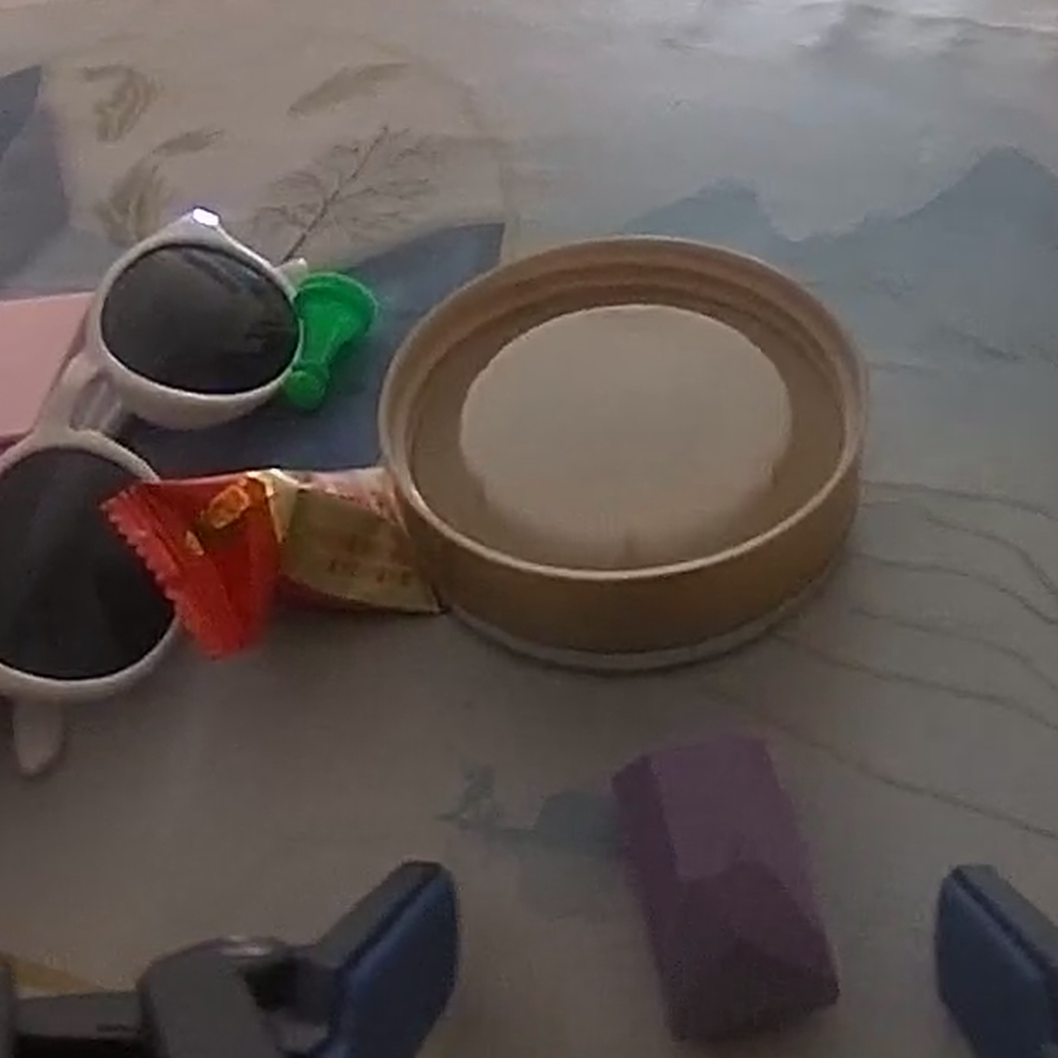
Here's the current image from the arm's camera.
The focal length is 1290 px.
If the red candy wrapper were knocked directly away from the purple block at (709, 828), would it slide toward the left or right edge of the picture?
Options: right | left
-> left
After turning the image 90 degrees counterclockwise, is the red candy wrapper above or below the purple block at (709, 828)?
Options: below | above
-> below
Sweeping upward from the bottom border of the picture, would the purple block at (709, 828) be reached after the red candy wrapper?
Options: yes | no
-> no
